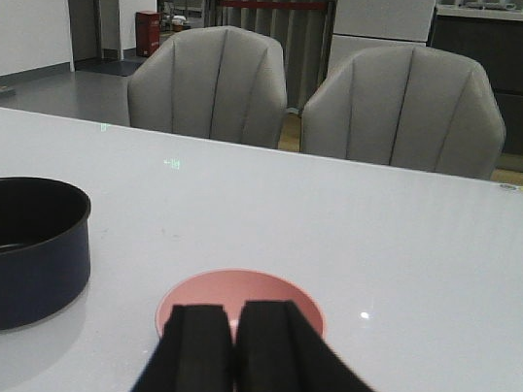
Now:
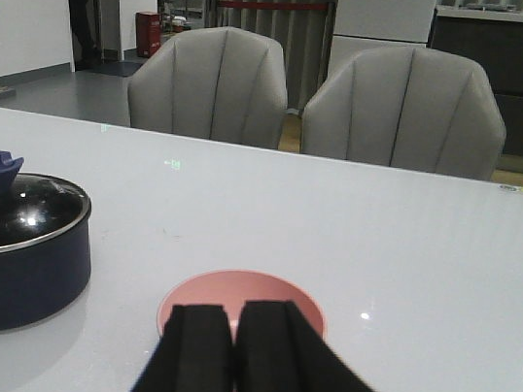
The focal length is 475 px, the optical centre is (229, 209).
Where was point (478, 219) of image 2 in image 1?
[478, 218]
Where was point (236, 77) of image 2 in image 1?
[236, 76]
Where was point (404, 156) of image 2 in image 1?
[404, 155]
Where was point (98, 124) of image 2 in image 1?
[98, 124]
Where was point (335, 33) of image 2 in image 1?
[335, 32]
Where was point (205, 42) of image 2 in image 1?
[204, 41]
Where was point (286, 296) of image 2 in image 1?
[285, 296]
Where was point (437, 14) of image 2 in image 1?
[437, 13]
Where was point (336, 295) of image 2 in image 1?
[336, 294]
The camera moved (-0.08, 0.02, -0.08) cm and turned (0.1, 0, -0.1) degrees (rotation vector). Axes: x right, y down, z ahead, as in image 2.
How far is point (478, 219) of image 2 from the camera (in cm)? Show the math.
Match in image 1: (478, 218)
Lens distortion: small
With the camera's turn undone = (478, 218) rotated by (-0.1, 0, 0.1) degrees = (478, 219)
Disparity in x = 478 − 478 = 0 px, too small to triangulate
Estimated depth ≈ 69.5 cm
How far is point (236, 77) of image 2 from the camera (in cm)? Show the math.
Match in image 1: (236, 76)
Lens distortion: small
With the camera's turn undone = (236, 76) rotated by (-0.1, 0, 0.1) degrees = (236, 77)
Disparity in x = 236 − 236 = 0 px, too small to triangulate
Estimated depth ≈ 128.5 cm
